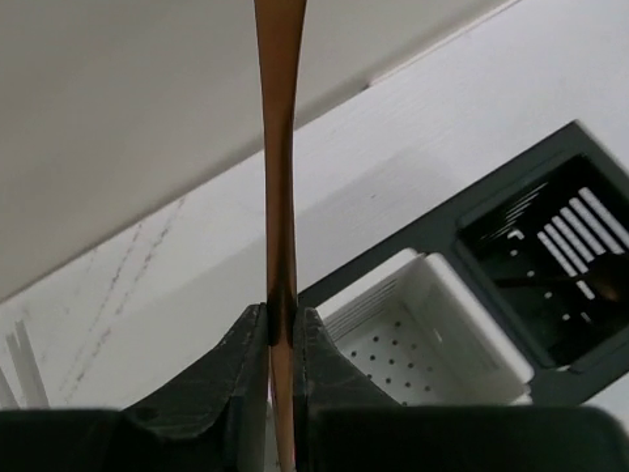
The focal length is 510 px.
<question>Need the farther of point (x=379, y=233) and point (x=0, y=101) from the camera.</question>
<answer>Point (x=379, y=233).</answer>
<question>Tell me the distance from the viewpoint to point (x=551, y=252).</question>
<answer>32.0 centimeters.</answer>
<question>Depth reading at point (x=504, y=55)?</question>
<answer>42.7 centimeters.</answer>
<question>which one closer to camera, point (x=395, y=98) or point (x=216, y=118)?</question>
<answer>Point (x=216, y=118).</answer>
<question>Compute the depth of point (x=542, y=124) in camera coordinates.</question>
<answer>40.2 centimeters.</answer>
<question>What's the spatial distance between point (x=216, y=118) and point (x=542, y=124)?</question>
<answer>24.8 centimeters.</answer>
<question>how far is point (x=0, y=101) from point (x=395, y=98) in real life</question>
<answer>28.3 centimeters.</answer>
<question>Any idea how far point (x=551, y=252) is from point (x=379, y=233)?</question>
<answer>11.7 centimeters.</answer>
